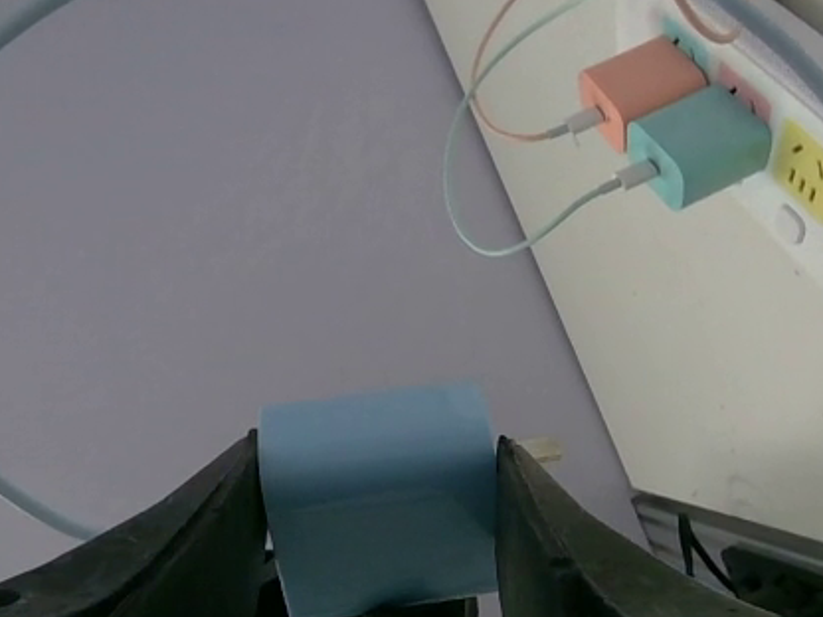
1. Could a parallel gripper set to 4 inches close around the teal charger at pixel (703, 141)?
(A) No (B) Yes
B
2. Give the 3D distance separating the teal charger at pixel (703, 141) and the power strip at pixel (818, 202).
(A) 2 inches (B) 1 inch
A
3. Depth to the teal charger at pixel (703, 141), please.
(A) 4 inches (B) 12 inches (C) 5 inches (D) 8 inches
B
